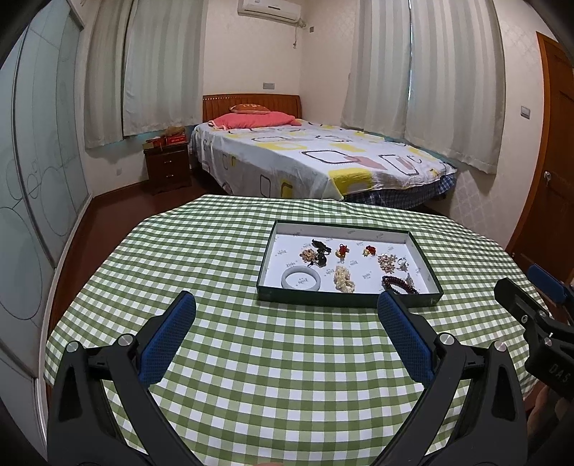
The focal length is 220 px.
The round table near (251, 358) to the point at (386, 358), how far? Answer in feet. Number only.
0.6
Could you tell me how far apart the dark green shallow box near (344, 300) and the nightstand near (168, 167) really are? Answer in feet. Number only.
7.1
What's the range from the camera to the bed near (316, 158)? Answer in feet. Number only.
2.9
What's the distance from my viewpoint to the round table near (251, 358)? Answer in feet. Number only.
0.9
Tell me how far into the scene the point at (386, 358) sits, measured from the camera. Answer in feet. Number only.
0.8
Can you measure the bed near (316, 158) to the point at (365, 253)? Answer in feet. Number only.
1.9
